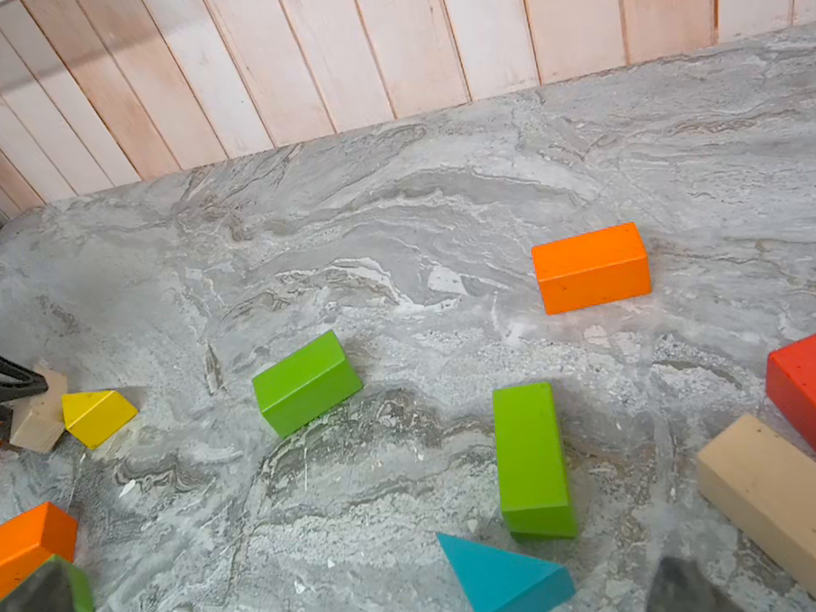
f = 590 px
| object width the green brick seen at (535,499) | 3.0 centimeters |
